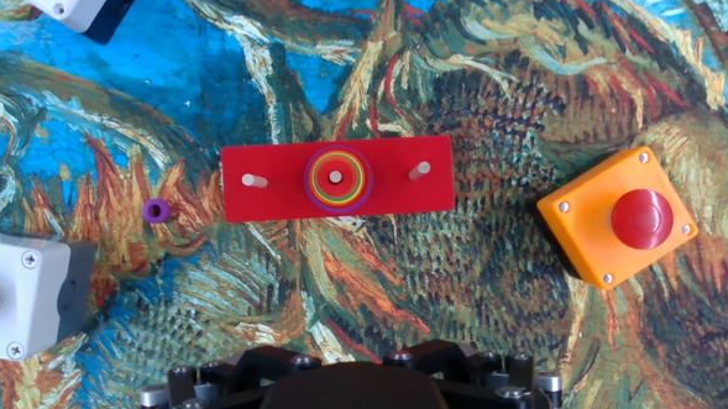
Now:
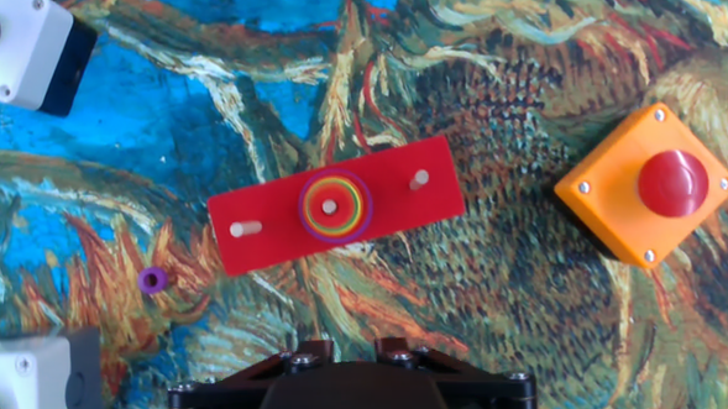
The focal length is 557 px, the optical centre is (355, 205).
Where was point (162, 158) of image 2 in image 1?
[187, 102]
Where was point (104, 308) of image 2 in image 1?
[105, 227]
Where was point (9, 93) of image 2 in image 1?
[62, 11]
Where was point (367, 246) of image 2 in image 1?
[359, 221]
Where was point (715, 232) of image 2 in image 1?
[670, 273]
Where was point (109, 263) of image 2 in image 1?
[118, 188]
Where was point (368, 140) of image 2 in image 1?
[380, 126]
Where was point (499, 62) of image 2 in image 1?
[513, 81]
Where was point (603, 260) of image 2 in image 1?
[567, 276]
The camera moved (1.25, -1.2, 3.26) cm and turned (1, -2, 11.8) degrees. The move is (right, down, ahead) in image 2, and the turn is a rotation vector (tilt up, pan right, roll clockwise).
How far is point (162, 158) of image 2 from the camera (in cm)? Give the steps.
Match in image 1: (187, 102)
Lens distortion: small
With the camera's turn undone = (187, 102) rotated by (-1, 2, -11.8) degrees = (192, 147)
Disparity in x = 192 - 162 = 30 px
Pixels from centre = 192 - 355 = -163 px
Depth = (focal length × move right - pixels from centre × move ahead) / disparity = (557 × 1.25 - (-163) × 3.26) / 30 = (696.25 - (-531.38)) / 30 = 1227.63 / 30 = 40.9 cm
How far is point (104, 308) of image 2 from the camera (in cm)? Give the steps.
Match in image 1: (105, 227)
Lens distortion: small
With the camera's turn undone = (105, 227) rotated by (-1, 2, -11.8) degrees = (138, 284)
Disparity in x = 138 - 104 = 34 px
Pixels from centre = 138 - 355 = -217 px
Depth = (focal length × move right - pixels from centre × move ahead) / disparity = (557 × 1.25 - (-217) × 3.26) / 34 = (696.25 - (-707.42)) / 34 = 1403.67 / 34 = 41.3 cm
